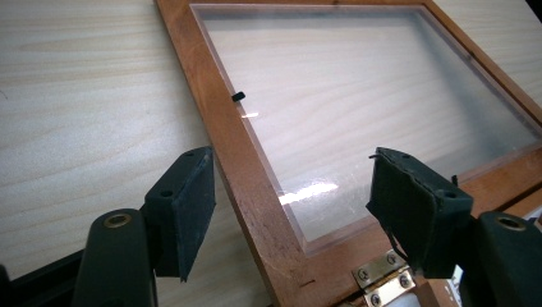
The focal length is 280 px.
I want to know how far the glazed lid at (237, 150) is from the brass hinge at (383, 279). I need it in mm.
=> About 78 mm.
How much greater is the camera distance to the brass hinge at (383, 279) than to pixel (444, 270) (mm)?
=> About 35 mm.
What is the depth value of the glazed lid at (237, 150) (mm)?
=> About 122 mm.
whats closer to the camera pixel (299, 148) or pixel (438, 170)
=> Pixel (299, 148).
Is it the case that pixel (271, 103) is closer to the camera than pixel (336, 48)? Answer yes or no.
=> Yes.
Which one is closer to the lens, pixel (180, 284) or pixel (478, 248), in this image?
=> Pixel (478, 248).
